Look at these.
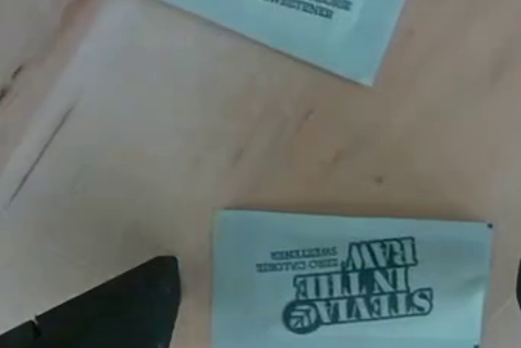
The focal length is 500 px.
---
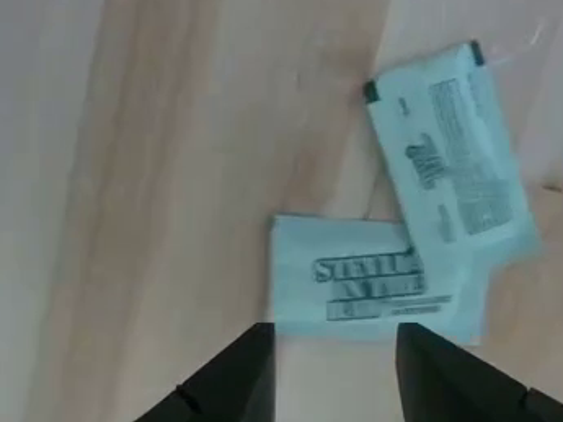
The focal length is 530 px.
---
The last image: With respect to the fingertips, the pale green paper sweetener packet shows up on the right side of the frame.
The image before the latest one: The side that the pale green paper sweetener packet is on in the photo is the right.
